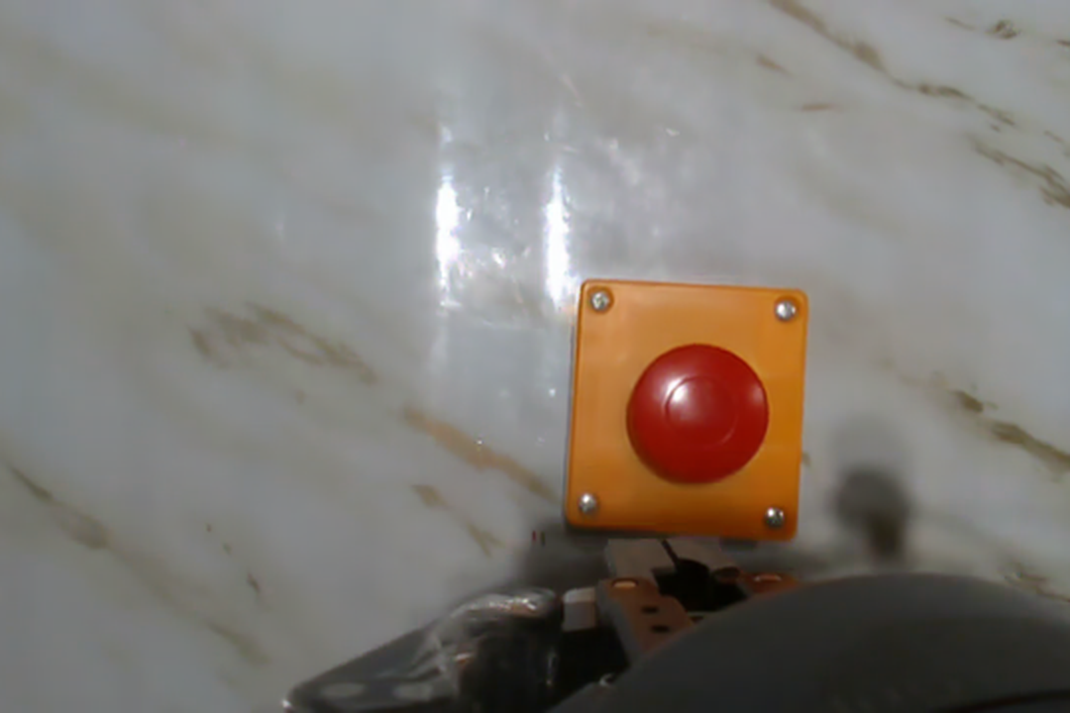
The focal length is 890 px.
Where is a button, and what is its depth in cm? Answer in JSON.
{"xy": [700, 412], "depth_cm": 26.6}
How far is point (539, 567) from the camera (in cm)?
34.9
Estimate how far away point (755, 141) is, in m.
0.350
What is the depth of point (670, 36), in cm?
35.2
